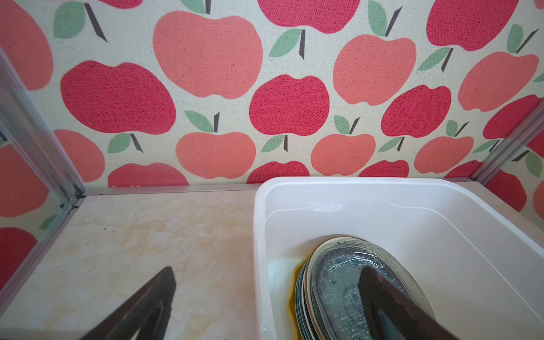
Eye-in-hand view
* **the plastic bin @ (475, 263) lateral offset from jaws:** Right 288 millimeters
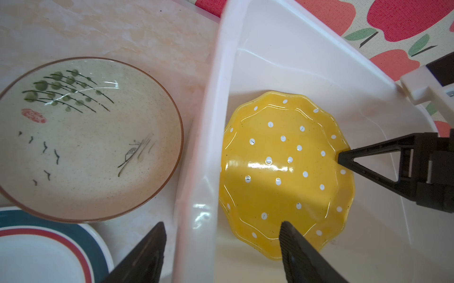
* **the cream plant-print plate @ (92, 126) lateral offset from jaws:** Left 163 millimeters
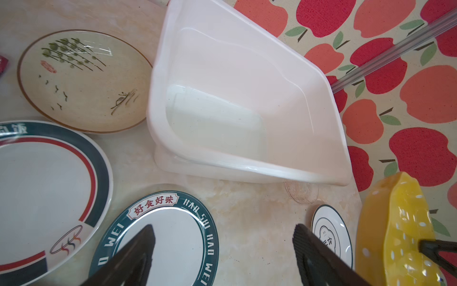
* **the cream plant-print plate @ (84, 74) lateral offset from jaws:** Left 238 millimeters
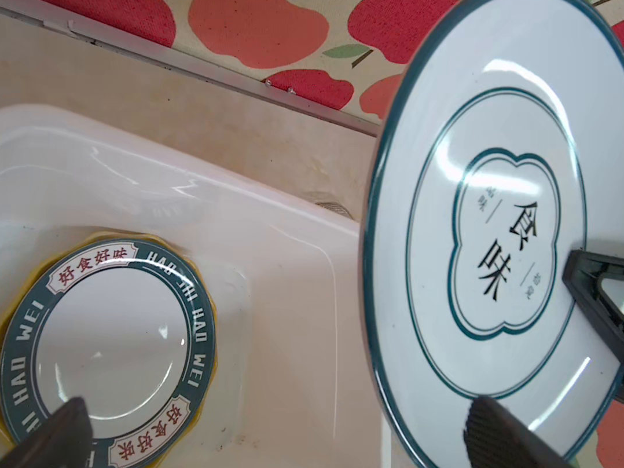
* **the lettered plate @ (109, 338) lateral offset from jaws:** Left 146 millimeters
